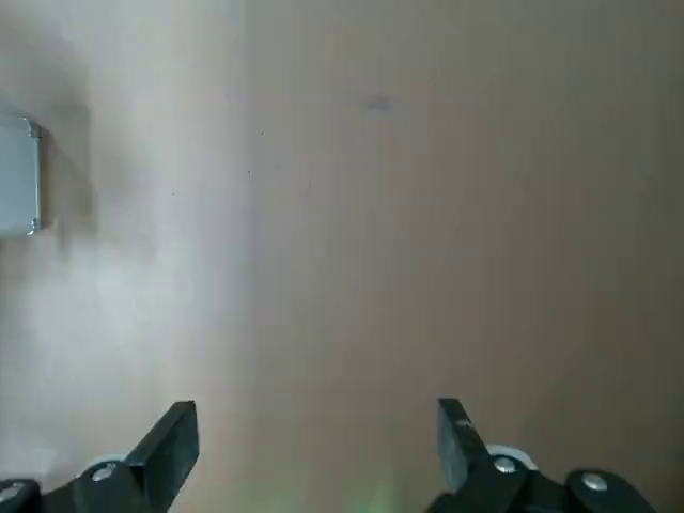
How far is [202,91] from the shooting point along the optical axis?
1.836ft

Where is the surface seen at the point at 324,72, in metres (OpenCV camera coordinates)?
(-0.025, -0.247, 0.547)

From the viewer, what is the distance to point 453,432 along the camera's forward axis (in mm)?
116

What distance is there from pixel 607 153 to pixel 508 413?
39.4cm

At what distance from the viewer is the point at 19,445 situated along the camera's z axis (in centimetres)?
67.3

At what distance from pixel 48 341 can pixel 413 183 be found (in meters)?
0.604

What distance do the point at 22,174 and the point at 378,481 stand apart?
685 mm

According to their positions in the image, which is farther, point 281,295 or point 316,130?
point 281,295

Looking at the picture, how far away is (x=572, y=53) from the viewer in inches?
20.74

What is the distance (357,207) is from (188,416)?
1.520 ft

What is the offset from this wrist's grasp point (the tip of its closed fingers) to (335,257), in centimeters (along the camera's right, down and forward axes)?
(-0.3, -5.6, 43.5)

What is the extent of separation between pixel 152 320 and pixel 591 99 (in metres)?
0.688

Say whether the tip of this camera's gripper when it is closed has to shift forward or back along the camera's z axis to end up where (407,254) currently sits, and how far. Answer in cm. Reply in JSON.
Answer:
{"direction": "forward", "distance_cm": 43.0}

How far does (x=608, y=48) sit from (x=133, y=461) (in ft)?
2.154

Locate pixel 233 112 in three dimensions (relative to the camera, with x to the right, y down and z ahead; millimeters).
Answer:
(-150, -199, 563)

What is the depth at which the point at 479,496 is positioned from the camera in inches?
3.38

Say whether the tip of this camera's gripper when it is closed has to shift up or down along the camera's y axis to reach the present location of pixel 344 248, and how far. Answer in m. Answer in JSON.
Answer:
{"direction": "up", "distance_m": 0.069}

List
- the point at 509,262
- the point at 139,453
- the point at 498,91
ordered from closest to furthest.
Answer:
the point at 139,453, the point at 498,91, the point at 509,262

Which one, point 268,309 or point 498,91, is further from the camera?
point 268,309

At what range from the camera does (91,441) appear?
0.666 metres

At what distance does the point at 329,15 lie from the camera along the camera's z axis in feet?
1.750

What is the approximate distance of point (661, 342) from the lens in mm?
588

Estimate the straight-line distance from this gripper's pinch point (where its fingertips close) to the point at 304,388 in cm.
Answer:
49.7

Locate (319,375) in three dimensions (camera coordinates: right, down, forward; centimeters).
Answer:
(-3.7, 17.7, 62.4)

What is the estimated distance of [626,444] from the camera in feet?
2.026

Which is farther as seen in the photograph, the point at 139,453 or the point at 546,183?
the point at 546,183

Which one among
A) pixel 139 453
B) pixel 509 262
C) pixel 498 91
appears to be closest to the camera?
pixel 139 453
